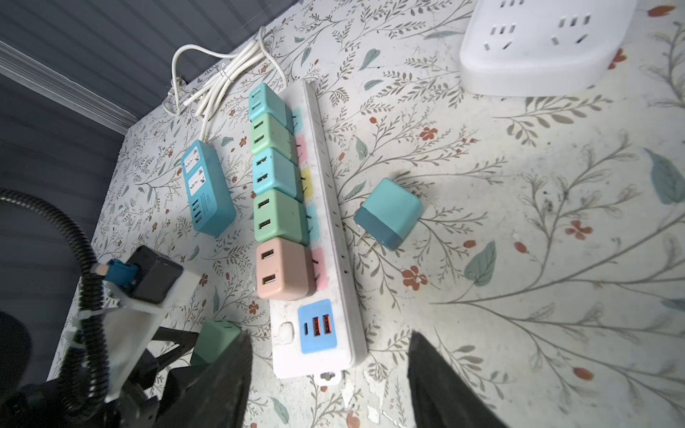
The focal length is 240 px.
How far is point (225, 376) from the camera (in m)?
0.072
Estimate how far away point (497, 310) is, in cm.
16.5
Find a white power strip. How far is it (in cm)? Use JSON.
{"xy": [332, 222], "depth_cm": 22.4}
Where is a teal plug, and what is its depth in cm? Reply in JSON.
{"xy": [389, 213], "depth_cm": 19.7}
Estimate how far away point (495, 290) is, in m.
0.169
